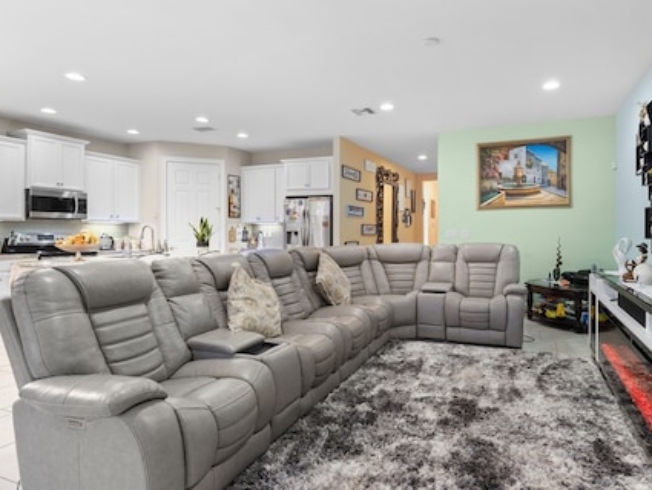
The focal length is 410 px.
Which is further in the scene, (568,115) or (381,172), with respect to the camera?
(381,172)

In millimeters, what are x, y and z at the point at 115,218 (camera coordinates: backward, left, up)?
(-6839, 3255, 419)

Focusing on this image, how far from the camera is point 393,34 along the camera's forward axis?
2.87 m

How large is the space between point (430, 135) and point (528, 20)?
334 centimetres

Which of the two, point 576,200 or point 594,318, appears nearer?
point 594,318

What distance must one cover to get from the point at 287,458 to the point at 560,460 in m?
1.33

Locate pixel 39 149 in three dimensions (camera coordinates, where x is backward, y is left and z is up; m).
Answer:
(-5.74, 3.67, 1.24)

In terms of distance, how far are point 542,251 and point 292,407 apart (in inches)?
163

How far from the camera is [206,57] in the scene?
3.47m

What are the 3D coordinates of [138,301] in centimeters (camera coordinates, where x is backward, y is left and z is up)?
(-216, 92, -28)

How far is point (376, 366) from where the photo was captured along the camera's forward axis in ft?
11.1

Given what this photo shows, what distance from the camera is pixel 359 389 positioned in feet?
9.47

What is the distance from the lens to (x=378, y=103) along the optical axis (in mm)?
4476

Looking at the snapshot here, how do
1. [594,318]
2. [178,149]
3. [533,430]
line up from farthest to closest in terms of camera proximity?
[178,149]
[594,318]
[533,430]

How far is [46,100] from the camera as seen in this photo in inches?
190

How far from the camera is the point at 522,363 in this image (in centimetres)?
331

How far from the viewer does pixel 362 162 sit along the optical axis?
7.02 m

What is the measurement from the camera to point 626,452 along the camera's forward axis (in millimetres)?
1890

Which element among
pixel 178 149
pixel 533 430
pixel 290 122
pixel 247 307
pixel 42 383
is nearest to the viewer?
pixel 42 383

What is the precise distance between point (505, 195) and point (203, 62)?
389 cm

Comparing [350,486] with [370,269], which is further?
[370,269]

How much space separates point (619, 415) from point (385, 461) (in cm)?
151

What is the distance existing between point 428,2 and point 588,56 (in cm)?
160
